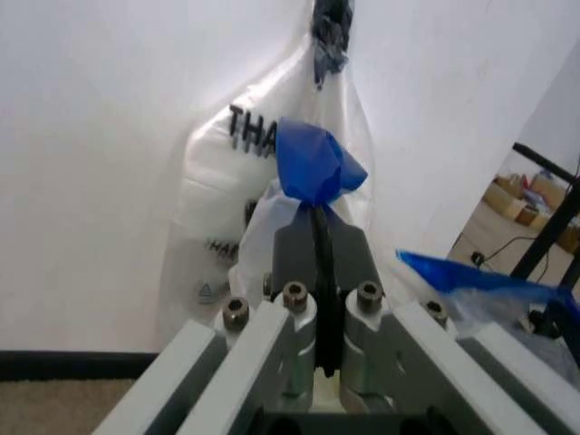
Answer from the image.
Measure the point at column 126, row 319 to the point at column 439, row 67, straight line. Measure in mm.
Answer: about 595 millimeters
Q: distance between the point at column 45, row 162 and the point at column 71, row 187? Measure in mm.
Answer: about 33 millimeters
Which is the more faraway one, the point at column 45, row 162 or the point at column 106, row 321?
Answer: the point at column 106, row 321
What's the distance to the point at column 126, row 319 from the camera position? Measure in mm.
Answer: about 474 millimeters
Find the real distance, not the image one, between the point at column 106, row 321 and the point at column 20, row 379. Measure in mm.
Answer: about 193 millimeters
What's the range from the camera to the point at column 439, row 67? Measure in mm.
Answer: about 477 millimeters
